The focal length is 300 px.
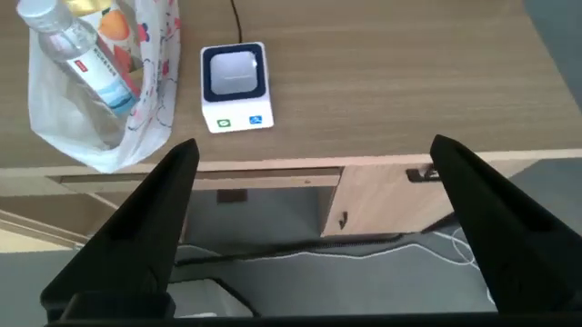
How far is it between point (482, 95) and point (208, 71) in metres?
0.424

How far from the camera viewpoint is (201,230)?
1.087 meters

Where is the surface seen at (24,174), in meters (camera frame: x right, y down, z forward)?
(-0.402, 0.019, 0.444)

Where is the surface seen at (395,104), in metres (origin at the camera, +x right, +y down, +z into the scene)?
(0.162, -0.090, 0.460)

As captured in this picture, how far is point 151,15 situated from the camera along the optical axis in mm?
415

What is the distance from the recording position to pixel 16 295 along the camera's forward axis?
1002 mm

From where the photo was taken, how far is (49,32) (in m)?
0.294

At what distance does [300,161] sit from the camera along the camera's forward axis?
42.8 centimetres

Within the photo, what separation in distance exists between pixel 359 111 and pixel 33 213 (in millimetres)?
894

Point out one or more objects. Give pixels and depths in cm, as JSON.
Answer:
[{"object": "scanner", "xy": [235, 86], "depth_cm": 40.7}, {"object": "bag", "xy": [55, 108], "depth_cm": 36.8}]

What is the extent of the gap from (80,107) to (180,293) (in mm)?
732

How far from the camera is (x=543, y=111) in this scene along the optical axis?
46.2cm

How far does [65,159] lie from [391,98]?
49.3 centimetres

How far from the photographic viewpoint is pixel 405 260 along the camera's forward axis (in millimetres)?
1044

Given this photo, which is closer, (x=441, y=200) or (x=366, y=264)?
(x=441, y=200)

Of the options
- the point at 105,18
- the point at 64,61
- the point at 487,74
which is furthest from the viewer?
the point at 487,74

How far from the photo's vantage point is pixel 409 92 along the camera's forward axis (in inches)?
18.56

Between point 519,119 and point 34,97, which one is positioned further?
point 519,119
